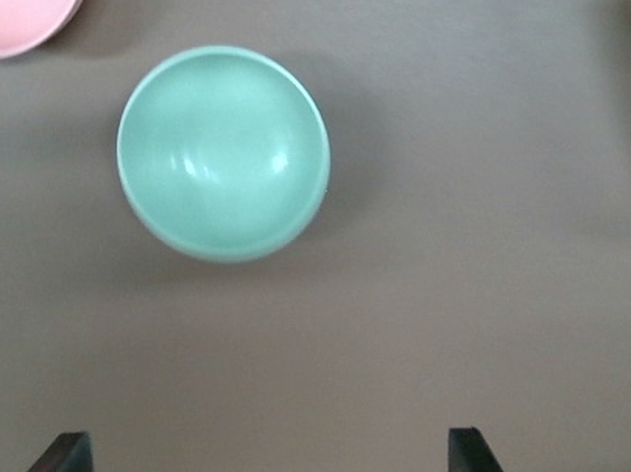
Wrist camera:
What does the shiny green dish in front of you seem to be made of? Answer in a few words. Glossy plastic or glazed ceramic
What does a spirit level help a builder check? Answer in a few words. Whether a surface is level or plumb
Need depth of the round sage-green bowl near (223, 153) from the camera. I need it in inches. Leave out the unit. 16.5
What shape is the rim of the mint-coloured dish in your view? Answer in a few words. Round, like a circle
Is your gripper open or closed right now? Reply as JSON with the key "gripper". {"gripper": "open"}
